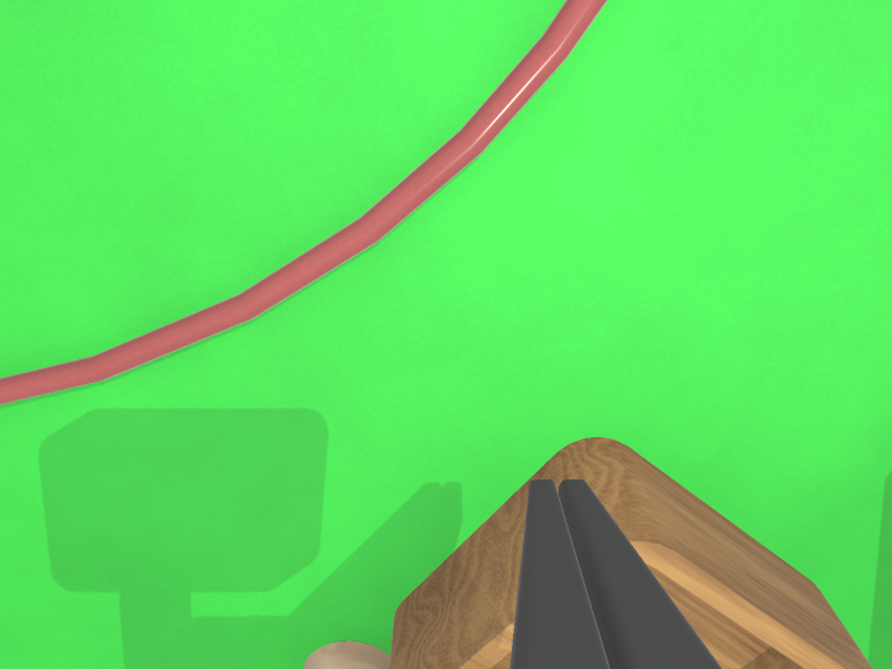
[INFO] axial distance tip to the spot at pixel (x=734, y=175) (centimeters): 4.7
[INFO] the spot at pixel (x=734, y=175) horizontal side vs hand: right
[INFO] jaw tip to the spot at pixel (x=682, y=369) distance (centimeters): 5.8
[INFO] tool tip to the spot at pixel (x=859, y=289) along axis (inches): 1.8
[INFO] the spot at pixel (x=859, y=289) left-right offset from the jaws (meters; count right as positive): 0.070
